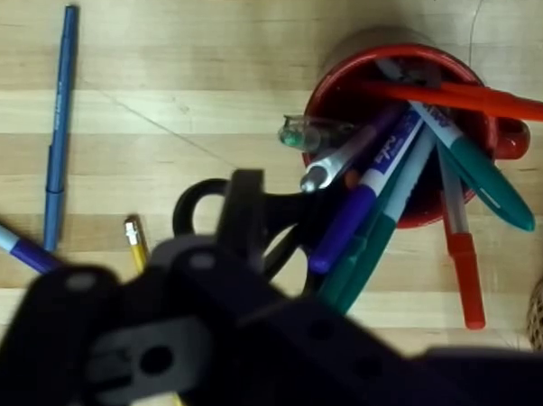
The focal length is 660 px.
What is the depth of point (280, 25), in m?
0.371
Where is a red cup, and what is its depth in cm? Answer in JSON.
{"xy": [500, 134], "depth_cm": 31.3}
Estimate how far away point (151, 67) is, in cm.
38.0
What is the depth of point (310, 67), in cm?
37.8
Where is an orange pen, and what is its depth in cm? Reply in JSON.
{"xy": [459, 95], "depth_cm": 29.8}
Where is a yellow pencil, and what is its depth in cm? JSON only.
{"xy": [134, 220], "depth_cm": 40.8}
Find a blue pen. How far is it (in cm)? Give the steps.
Location: (59, 148)
Endpoints: (50, 250), (69, 5)
Size in pixels = √((69 − 50)² + (250 − 5)²) = 246 px
Actual size ≈ 15.1 cm
Distance = focal length × actual size / size in pixels = 660 × 15.1 / 246 = 40.5 cm
